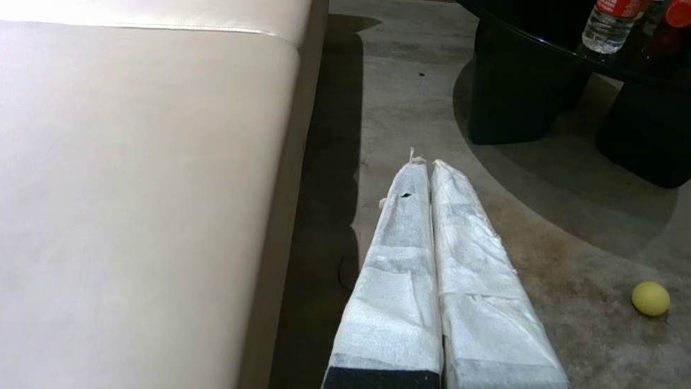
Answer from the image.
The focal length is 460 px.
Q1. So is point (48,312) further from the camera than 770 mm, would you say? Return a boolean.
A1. False

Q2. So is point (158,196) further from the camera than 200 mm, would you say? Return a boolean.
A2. True

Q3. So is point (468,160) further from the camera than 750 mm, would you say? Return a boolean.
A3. True

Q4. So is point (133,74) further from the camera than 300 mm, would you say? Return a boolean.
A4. True

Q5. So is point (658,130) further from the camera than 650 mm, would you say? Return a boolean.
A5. True

